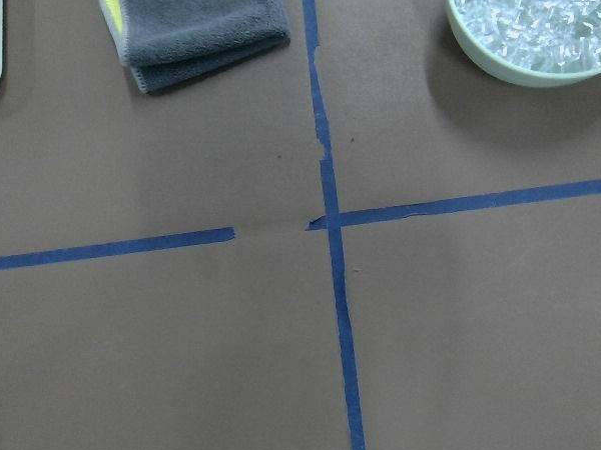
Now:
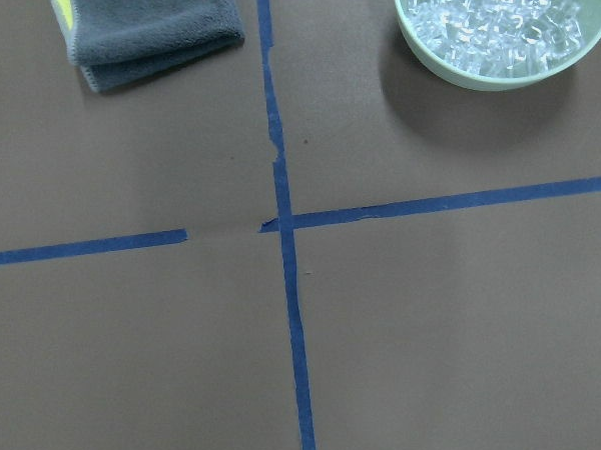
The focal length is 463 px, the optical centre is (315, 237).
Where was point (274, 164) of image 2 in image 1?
[321, 162]
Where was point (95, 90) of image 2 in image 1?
[144, 91]
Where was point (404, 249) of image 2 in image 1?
[452, 246]
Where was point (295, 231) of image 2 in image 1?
[343, 229]
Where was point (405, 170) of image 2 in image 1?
[452, 167]
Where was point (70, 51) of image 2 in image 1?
[122, 52]
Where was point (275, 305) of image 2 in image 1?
[323, 302]
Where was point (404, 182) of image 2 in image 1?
[451, 179]
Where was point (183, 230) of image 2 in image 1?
[231, 228]
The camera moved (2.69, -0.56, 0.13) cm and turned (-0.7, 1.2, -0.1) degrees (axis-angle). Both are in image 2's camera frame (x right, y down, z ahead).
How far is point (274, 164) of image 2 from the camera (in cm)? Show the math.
Match in image 1: (321, 162)
Lens distortion: small
With the camera's turn undone = (321, 162) rotated by (0.7, -1.2, 0.1) degrees = (311, 156)
Disparity in x = 311 - 274 = 37 px
Pixels from centre = 311 - 315 = -4 px
Depth = (focal length × move right - pixels from centre × move ahead) / disparity = (463 × 2.69 - (-4) × 0.13) / 37 = (1245.47 - (-0.52)) / 37 = 1245.99 / 37 = 33.7 cm
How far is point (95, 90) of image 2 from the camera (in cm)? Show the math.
Match in image 1: (144, 91)
Lens distortion: small
With the camera's turn undone = (144, 91) rotated by (0.7, -1.2, 0.1) degrees = (132, 83)
Disparity in x = 132 - 95 = 37 px
Pixels from centre = 132 - 315 = -183 px
Depth = (focal length × move right - pixels from centre × move ahead) / disparity = (463 × 2.69 - (-183) × 0.13) / 37 = (1245.47 - (-23.79)) / 37 = 1269.26 / 37 = 34.3 cm
